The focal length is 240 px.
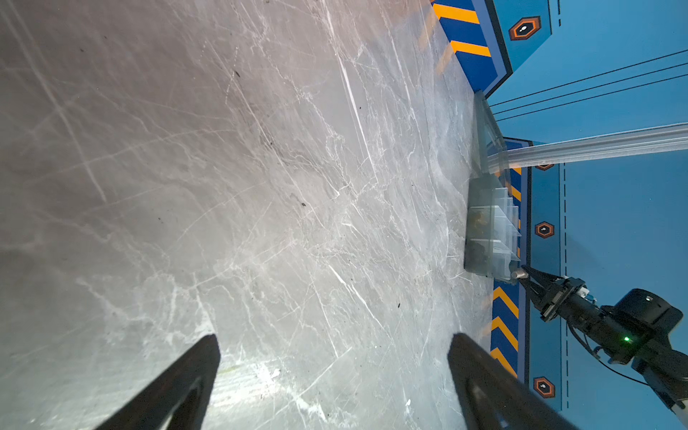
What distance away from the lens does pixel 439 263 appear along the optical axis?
0.418 metres

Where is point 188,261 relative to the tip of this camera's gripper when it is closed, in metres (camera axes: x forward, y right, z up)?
(0.054, -0.089, 0.022)

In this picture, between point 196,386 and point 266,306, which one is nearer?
point 196,386

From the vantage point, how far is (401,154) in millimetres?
328

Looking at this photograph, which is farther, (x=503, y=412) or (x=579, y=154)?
(x=579, y=154)

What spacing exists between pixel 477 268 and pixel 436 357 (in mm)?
189

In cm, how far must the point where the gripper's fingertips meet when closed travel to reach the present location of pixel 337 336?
15.8

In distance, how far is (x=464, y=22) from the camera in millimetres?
426

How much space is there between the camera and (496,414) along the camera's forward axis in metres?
0.079

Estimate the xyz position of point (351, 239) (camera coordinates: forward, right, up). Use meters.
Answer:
(0.254, 0.017, -0.029)

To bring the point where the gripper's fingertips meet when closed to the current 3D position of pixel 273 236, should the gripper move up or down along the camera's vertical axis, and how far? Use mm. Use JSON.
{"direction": "up", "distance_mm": 32}

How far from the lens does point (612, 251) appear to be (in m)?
0.611

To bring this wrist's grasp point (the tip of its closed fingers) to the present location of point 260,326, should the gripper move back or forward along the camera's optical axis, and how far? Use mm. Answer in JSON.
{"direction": "forward", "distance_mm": 87}

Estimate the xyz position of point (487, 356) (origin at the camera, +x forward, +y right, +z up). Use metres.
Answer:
(0.083, 0.052, -0.047)

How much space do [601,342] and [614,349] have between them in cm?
1.8

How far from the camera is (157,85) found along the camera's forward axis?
0.137 metres

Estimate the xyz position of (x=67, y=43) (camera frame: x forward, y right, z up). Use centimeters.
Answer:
(11.3, -12.6, 7.4)

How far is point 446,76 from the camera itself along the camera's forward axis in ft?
1.477

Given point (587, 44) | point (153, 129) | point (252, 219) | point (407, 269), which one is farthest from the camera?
point (587, 44)

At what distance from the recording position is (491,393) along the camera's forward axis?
0.251 feet

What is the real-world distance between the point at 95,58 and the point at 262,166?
98 mm

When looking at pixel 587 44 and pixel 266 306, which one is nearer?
pixel 266 306

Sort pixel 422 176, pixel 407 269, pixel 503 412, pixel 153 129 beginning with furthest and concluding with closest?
pixel 422 176 > pixel 407 269 > pixel 153 129 > pixel 503 412

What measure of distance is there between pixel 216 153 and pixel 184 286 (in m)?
0.081

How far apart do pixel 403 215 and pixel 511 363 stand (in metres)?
0.675

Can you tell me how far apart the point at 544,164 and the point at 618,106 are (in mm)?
207

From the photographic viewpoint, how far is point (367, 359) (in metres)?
0.273
